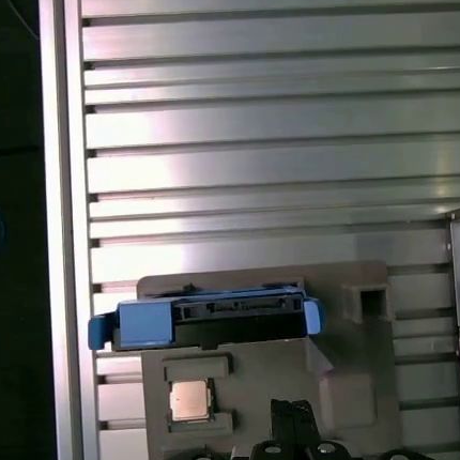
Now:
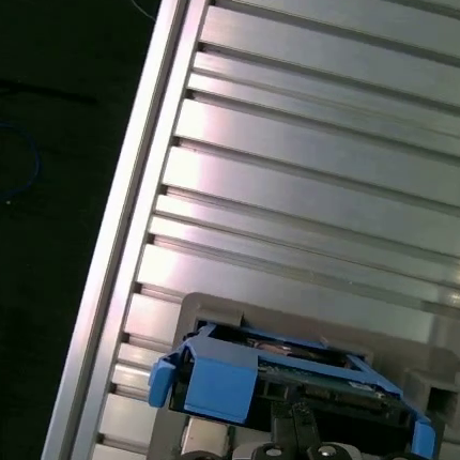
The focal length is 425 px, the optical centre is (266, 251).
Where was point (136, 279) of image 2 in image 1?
[92, 281]
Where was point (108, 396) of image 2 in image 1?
[99, 387]
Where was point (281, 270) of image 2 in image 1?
[214, 235]
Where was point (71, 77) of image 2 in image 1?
[7, 133]
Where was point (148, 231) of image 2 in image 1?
[90, 238]
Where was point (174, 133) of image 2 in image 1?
[87, 146]
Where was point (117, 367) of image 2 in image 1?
[98, 361]
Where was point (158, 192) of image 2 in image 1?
[88, 201]
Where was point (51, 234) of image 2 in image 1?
[35, 285]
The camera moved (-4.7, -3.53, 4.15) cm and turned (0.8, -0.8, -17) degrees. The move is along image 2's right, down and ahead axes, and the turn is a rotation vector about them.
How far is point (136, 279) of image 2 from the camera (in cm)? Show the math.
Same point in image 1: (92, 281)
Lens distortion: small
Corrected for the turn = (92, 281) rotated by (-0.8, 0.8, 17) degrees = (97, 236)
Parallax in y = 236 - 279 = -43 px
Pixels from centre = 236 - 251 = -15 px
Depth = (focal length * move down - pixels from centre * move ahead) / parallax = (425 * (-3.53) - (-15) * 4.15) / (-43) = (-1500.25 - (-62.25)) / (-43) = -1438 / (-43) = 33.4 cm
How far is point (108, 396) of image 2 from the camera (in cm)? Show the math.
Same point in image 1: (99, 387)
Lens distortion: small
Corrected for the turn = (99, 387) rotated by (-0.8, 0.8, 17) degrees = (72, 339)
Parallax in y = 339 - 396 = -57 px
Pixels from centre = 339 - 251 = 88 px
Depth = (focal length * move down - pixels from centre * move ahead) / parallax = (425 * (-3.53) - 88 * 4.15) / (-57) = (-1500.25 - 365.2) / (-57) = -1865.45 / (-57) = 32.7 cm
